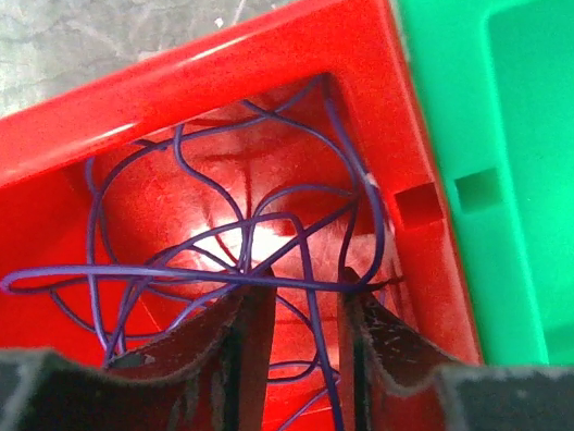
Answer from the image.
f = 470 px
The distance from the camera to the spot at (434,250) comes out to 7.9 cm.
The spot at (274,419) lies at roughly 20.0 cm from the camera.
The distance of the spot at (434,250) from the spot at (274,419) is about 14.9 cm.
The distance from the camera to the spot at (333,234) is 16.3 cm.
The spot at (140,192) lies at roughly 16.3 cm from the camera.
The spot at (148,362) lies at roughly 7.4 cm from the camera.
